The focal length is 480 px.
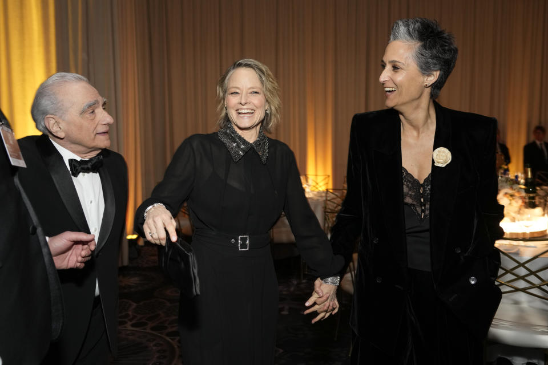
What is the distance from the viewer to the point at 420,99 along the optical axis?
1.88 metres

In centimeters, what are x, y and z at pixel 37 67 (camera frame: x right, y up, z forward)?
(-223, 109, 449)

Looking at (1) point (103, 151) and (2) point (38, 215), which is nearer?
(2) point (38, 215)

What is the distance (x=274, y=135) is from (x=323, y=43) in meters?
2.12

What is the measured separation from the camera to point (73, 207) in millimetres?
1893

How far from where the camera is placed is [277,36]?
8828 millimetres

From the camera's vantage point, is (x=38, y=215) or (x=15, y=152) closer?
(x=15, y=152)

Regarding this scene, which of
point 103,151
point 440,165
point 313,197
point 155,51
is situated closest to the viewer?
point 440,165

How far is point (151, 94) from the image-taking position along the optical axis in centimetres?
785

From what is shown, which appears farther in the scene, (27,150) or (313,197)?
(313,197)

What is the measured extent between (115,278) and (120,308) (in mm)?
2705

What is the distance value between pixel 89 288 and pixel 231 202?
681mm

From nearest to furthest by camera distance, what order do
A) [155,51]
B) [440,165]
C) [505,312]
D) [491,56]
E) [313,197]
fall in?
[440,165]
[505,312]
[313,197]
[155,51]
[491,56]

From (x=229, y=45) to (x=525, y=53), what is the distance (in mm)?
6920

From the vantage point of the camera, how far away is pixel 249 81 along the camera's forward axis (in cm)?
204

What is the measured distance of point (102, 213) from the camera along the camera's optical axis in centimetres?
209

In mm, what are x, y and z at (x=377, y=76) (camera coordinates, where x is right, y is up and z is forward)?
(2088, 2158, 9633)

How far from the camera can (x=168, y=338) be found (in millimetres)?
3883

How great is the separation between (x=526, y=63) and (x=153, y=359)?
10627 mm

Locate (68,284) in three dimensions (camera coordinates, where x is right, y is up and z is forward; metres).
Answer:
(-0.82, -0.41, 1.90)

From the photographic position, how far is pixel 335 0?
9.19m

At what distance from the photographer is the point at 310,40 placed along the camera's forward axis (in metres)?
9.02

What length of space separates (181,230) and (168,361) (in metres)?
2.18
